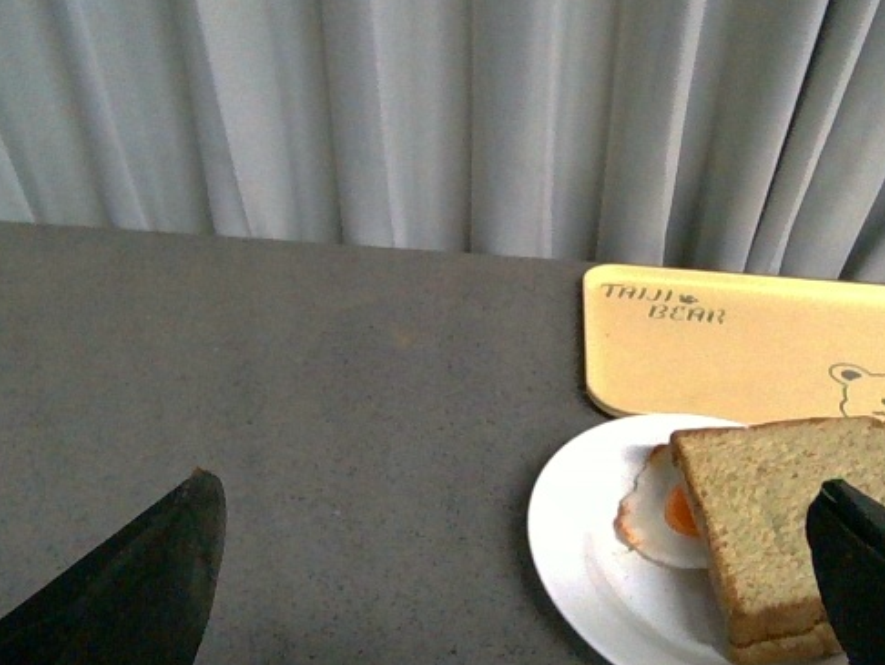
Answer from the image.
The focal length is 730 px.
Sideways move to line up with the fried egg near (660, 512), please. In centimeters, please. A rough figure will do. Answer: 11 centimeters to the right
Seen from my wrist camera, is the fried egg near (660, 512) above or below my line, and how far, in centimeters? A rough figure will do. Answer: 21 centimeters down
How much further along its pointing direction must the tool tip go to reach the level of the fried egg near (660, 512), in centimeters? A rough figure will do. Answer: around 22 centimeters
